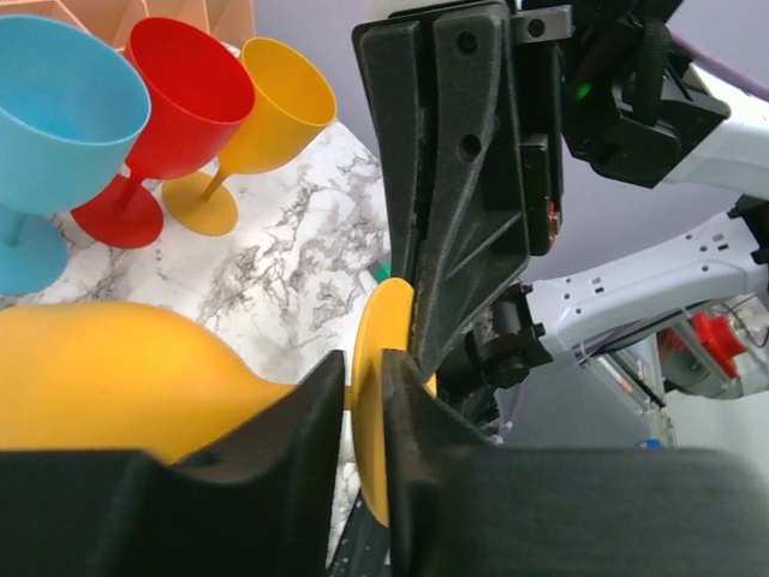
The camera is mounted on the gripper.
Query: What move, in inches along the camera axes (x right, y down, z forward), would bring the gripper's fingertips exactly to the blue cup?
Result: [-7.4, -5.4, 5.9]
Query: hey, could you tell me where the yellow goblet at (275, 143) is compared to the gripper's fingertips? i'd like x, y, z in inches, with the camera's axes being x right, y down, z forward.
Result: [-3.1, -5.3, 10.0]
